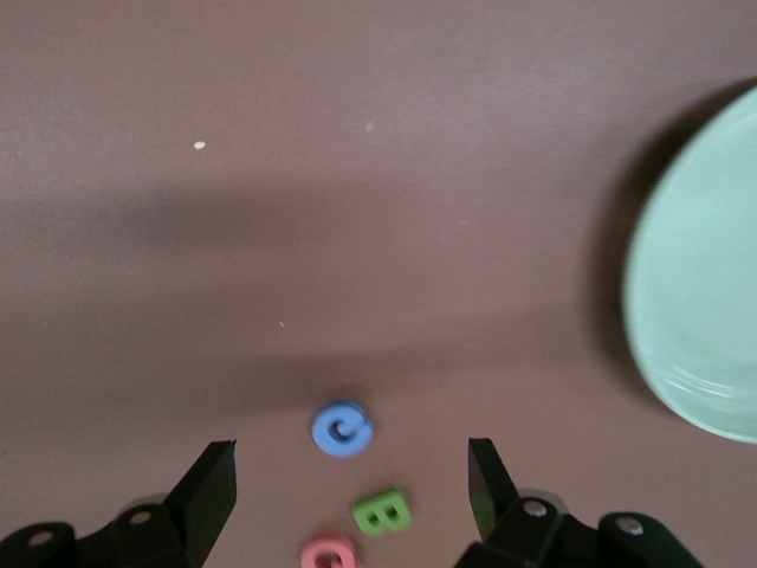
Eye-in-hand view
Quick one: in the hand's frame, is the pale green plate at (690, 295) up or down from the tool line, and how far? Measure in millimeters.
up by 44 millimeters
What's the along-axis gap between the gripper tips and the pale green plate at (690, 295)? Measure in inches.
3.5 inches
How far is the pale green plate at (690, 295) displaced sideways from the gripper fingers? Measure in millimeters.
right by 181 millimeters
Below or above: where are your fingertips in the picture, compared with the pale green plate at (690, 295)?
below
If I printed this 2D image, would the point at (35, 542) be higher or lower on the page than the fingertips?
lower
